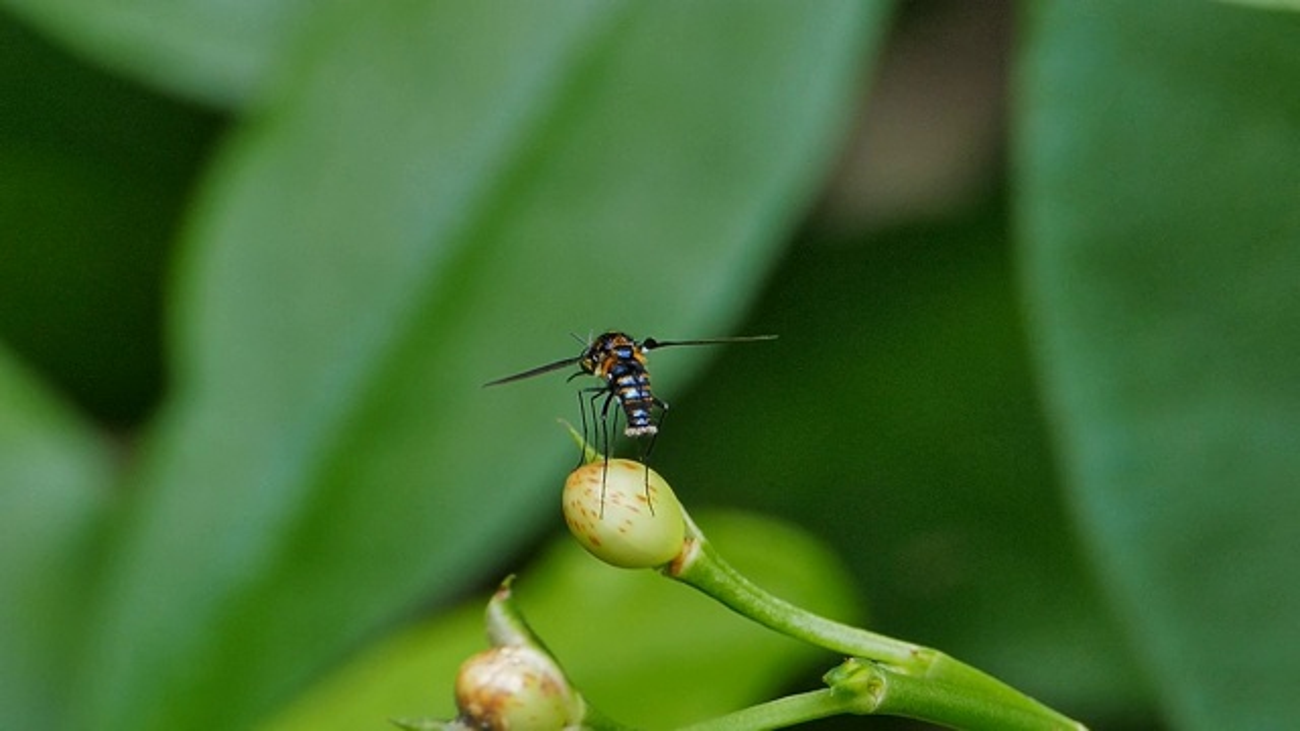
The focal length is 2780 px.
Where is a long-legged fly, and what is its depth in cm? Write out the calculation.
Pixel: (622, 382)
Opposite edges: (484, 384), (774, 338)
Size in pixels = √((774 - 484)² + (384 - 338)²) = 294 px
Real size ≈ 1.3 cm
Depth = focal length · real size / size in pixels = 2780 · 1.3 / 294 = 12.3 cm
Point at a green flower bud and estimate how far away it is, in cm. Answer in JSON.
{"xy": [624, 514], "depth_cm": 10.8}
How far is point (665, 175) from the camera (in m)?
0.172
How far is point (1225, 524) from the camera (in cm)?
16.2
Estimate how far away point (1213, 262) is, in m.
0.159
